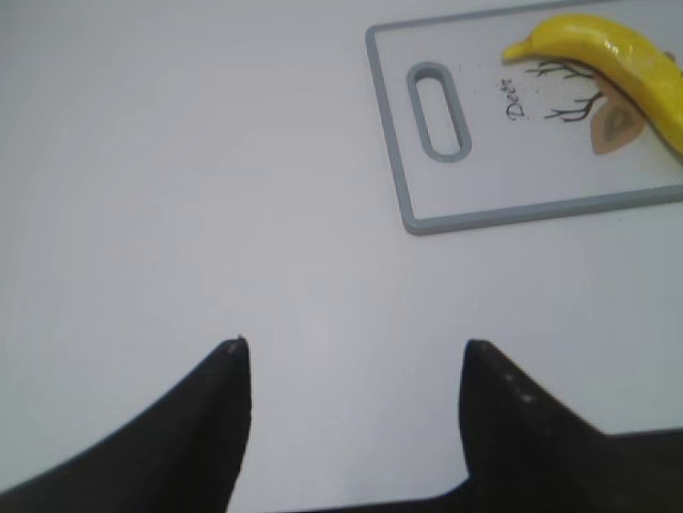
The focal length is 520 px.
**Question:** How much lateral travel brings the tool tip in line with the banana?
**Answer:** 217 mm right

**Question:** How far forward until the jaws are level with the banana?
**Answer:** 364 mm

